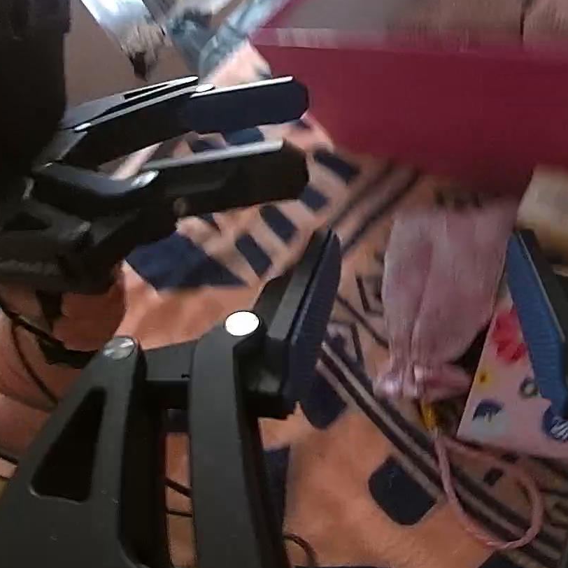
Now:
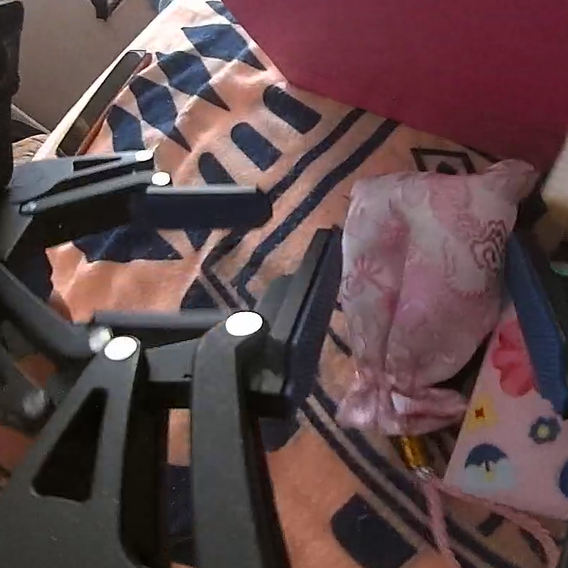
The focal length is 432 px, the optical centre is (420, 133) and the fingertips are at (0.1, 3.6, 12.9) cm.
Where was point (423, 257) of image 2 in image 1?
[440, 270]
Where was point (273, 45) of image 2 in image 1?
[323, 115]
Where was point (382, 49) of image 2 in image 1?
[407, 119]
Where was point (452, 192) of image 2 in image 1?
[462, 223]
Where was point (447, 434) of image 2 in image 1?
[458, 402]
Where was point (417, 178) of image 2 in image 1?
[437, 214]
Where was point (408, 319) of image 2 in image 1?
[429, 314]
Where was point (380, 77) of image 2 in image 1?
[407, 139]
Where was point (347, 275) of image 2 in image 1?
[387, 286]
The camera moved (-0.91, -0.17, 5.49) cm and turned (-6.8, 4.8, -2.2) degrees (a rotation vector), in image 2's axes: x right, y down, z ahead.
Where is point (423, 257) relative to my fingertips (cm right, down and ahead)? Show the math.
Match in image 1: (440, 270)
Lens distortion: small
Without the rotation = (440, 270) rotated by (6.8, -4.8, 2.2) degrees = (400, 215)
Parallax in y = 215 - 257 = -42 px
Pixels from centre = 215 - 133 = 82 px
Depth = (focal length * move down - pixels from centre * move ahead) / parallax = (432 * (-0.17) - 82 * 5.49) / (-42) = (-73.44 - 450.18) / (-42) = -523.62 / (-42) = 12.5 cm
Right of the camera = (x - centre x) * depth / focal length = (423 - 420) * 12.5 / 432 = 0.1 cm
Down from the camera = (y - centre y) * depth / focal length = (257 - 133) * 12.5 / 432 = 3.6 cm
Offset = (right, down, depth) - fingertips = (0.1, 3.6, 12.5) - (0.1, 3.6, 12.9) = (0.0, 0.0, -0.4) cm
Between the fingers? yes
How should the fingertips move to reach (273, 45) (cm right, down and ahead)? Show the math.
Match in image 1: (323, 115)
Lens distortion: too large to triangulate
Estimated depth ≈ 21.2 cm
Right of the camera ≈ -7.6 cm
Down from the camera ≈ -4.6 cm
Offset = (right, down, depth) - fingertips = (-7.6, -4.6, 21.2) - (0.1, 3.6, 12.9) = (-7.7, -8.2, 8.3) cm
Between the fingers? no
